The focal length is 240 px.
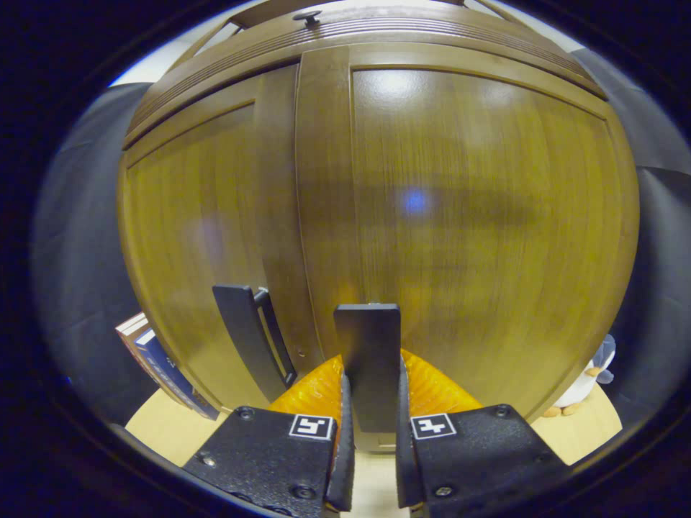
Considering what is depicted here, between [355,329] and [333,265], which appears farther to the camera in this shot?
[333,265]

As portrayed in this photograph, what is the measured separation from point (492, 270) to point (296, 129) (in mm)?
152

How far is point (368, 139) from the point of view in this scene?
4.31 inches

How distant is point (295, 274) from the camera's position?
0.144 m

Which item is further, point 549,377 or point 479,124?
point 549,377

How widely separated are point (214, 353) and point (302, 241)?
18.8 cm

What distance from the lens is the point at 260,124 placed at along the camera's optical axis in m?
0.116

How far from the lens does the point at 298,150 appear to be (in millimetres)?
118

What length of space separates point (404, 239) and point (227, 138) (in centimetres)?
14.1

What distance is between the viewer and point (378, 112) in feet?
0.338

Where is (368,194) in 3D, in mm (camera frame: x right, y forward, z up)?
(12, 120, 40)

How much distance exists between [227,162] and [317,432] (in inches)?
6.72

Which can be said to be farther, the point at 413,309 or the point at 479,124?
the point at 413,309

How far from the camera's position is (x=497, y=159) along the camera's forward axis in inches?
3.79

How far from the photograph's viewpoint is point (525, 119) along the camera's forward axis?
3.19 inches

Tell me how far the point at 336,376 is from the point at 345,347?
0.020 meters

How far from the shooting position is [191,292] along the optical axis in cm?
17.7

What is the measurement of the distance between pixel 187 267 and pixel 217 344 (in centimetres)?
9.4

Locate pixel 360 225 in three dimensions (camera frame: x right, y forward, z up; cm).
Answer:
(0.8, 12.6, 2.1)

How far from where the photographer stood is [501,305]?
0.405 ft

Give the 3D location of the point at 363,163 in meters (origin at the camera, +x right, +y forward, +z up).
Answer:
(0.008, 0.115, 0.058)
